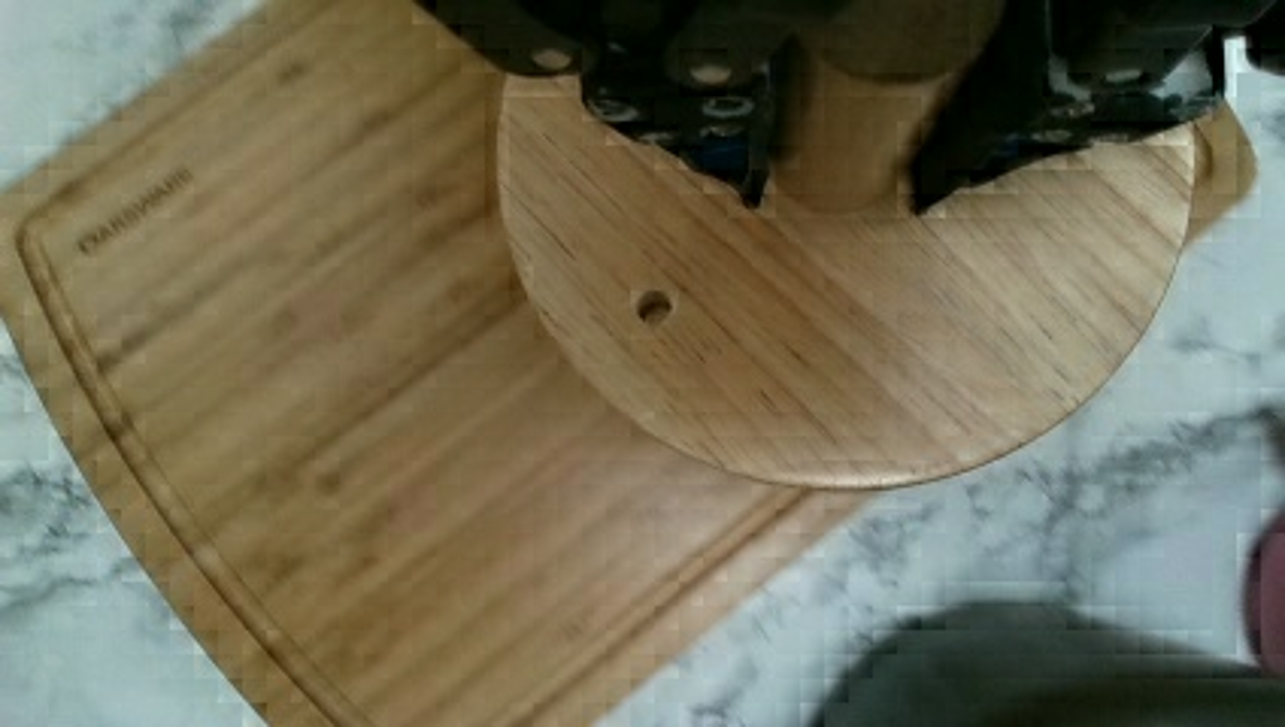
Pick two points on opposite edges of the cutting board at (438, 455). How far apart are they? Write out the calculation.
Real size ≈ 29.1 cm
Edge pixels: (145, 95), (629, 690)
Size in the image = √((629 - 145)² + (690 - 95)²) = 767 px
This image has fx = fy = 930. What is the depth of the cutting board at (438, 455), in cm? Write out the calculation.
Distance from the camera = focal length × real size / size in the image = 930 × 29.1 / 767 = 35.3 cm
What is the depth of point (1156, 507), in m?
0.356
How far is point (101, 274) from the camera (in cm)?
35.2
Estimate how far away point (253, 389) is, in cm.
34.3
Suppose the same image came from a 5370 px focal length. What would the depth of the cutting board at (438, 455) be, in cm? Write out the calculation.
Distance from the camera = focal length × real size / size in the image = 5370 × 29.1 / 767 = 203.7 cm
